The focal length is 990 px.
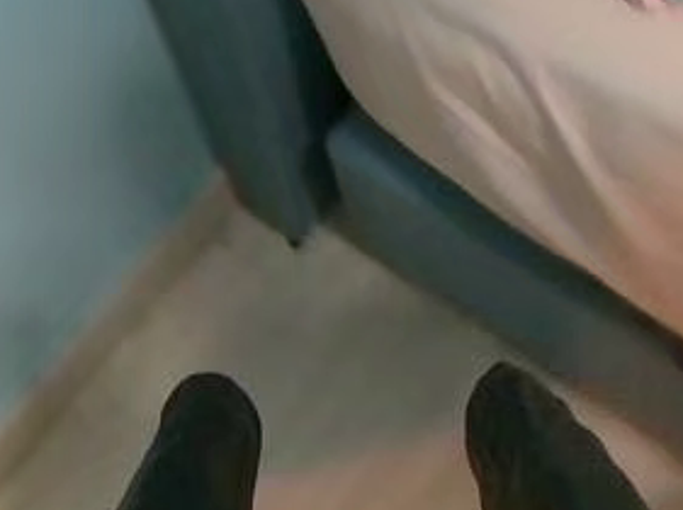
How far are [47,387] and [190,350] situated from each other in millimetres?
126

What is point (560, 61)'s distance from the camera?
1.554 ft

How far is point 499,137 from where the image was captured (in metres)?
0.530

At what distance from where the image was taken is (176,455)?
0.290 feet

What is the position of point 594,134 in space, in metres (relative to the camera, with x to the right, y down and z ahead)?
(0.121, -0.058, 0.485)

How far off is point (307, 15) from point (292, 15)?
0.014 metres

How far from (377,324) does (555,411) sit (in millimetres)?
772

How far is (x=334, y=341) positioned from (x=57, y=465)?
26.0 cm

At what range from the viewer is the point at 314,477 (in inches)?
32.32

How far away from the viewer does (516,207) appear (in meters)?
0.562

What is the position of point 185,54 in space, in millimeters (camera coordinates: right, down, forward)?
(-109, -141, 694)

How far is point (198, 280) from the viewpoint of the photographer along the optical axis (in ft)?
2.915

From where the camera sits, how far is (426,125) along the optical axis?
57.3 cm

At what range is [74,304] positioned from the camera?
80.5cm

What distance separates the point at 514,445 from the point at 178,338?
31.35 inches

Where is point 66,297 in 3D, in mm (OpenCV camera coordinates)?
(-221, 34, 790)

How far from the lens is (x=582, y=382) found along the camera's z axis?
80.4 centimetres

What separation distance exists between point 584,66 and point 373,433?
1.455ft
